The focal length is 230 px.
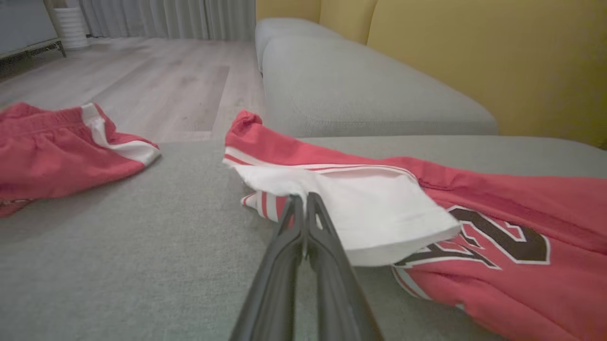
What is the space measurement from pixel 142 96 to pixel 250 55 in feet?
4.635

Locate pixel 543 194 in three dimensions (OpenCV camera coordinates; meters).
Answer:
(0.222, 0.013, 0.204)

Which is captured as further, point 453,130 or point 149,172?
point 453,130

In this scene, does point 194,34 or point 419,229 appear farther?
point 194,34

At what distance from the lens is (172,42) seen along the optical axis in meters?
2.736

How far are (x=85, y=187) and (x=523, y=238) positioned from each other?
36.8 centimetres

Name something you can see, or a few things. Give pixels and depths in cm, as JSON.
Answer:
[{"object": "red garment", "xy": [57, 147], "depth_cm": 18.3}]

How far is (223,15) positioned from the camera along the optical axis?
2.912m

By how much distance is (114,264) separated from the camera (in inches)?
6.03

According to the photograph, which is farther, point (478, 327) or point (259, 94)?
point (259, 94)

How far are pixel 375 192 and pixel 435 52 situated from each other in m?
0.952

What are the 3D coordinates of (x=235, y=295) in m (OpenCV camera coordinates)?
(-0.042, 0.072, 0.142)

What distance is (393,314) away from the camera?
5.47 inches

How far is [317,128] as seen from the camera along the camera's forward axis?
1.585ft

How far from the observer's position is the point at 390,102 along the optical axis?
532mm

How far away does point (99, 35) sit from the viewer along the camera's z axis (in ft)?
9.113

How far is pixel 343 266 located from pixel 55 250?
0.213 m

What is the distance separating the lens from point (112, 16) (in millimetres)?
2696
